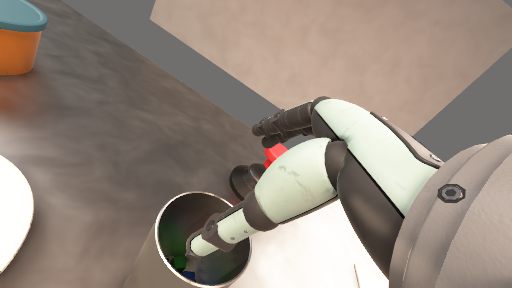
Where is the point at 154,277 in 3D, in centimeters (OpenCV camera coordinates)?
(-6.0, 7.9, 13.0)

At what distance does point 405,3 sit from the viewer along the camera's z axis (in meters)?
3.120

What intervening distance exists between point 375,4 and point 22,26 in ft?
13.206

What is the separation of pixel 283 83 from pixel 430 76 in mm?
2272

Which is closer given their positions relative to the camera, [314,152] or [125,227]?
[314,152]

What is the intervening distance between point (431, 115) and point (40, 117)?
15.195 feet

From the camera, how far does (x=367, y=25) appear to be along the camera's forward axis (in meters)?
3.309

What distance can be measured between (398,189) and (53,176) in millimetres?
292

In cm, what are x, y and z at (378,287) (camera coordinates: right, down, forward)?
(19.8, 23.2, 35.5)

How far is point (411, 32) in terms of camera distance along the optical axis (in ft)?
10.626

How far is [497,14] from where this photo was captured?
9.765ft

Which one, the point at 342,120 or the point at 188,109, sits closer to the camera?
the point at 342,120

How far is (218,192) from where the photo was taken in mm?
330

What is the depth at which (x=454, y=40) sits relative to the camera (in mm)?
3178

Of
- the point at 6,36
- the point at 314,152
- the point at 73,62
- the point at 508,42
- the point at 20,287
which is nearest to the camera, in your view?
the point at 314,152

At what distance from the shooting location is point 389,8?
3.177m

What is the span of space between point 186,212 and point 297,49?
12.713ft

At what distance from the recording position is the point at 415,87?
3511mm

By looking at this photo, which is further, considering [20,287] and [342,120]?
[20,287]

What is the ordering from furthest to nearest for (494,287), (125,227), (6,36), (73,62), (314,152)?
(73,62) > (6,36) > (125,227) > (314,152) > (494,287)

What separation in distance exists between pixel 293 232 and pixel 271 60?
3770mm

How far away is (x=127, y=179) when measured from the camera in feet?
0.865

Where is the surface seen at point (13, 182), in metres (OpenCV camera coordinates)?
(-0.203, 0.032, 0.184)
